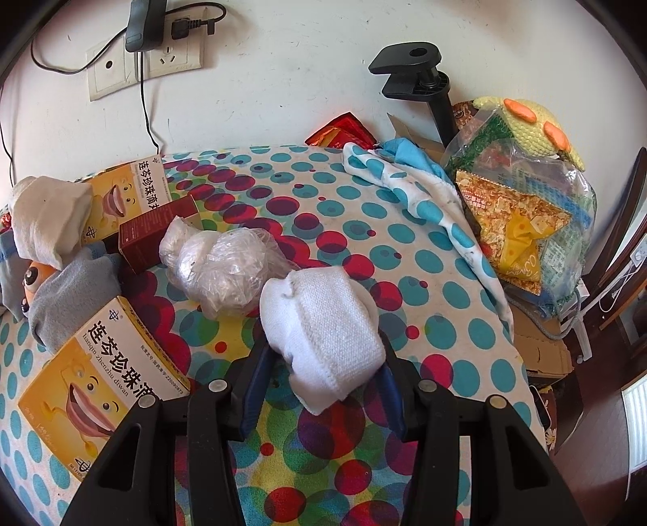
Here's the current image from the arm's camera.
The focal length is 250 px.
Estimate the distance from the camera to point column 469, row 306.
That's 159 mm.
Please compute the straight-line distance between point column 293, row 109 and point column 429, row 74.
They're about 168 mm apart.
how far away is point column 224, row 198 from the camera in this shot
Looks like 206 mm.
Report the depth value at point column 429, row 74.
It's about 179 mm away.
Please compute the straight-line distance between point column 385, row 368 and point column 469, row 306.
That's roughly 110 mm.
Looking at this photo, what's the depth of point column 385, row 368?
Close to 88 mm.
how far between point column 400, row 413 and point column 224, row 198
About 212 mm apart.
